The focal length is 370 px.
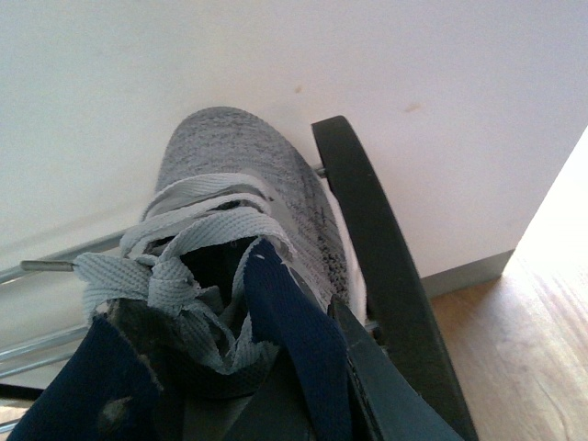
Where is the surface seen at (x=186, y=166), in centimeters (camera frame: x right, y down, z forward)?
(-4.9, -2.7, 16.6)

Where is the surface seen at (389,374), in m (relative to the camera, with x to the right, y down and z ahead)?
(0.017, 0.028, 0.067)

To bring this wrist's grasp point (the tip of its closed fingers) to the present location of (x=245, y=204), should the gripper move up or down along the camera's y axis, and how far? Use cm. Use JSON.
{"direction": "up", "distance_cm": 2.8}

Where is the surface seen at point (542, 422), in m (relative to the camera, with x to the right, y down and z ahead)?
(0.356, 0.283, 0.521)

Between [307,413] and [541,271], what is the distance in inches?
27.90

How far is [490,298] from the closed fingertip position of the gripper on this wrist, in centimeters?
62.2

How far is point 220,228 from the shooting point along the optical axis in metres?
0.087

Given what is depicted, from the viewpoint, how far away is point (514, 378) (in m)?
0.555

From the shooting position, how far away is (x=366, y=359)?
0.070 meters

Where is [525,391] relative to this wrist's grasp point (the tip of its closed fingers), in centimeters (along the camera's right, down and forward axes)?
(33.9, 22.8, 44.4)

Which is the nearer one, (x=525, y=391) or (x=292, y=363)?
(x=292, y=363)

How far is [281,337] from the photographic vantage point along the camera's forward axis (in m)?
0.070

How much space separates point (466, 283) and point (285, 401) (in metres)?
0.636

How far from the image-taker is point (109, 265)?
82 mm

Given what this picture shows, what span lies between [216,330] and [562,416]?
2.091 feet

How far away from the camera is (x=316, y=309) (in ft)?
0.245

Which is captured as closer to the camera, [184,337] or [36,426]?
[36,426]

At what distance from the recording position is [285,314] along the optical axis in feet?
0.237

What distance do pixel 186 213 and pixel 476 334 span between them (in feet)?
2.044

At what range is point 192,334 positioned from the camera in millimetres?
87

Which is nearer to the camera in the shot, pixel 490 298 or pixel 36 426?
pixel 36 426

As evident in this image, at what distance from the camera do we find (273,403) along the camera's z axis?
60mm

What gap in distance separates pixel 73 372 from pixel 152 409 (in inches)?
0.70

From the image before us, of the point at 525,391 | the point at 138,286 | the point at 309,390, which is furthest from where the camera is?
the point at 525,391

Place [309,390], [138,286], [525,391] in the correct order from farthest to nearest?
[525,391], [138,286], [309,390]

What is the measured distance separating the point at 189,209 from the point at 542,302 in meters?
0.679

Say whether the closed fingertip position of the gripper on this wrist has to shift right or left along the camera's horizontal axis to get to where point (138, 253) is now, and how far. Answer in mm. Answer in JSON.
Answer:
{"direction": "left", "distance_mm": 46}
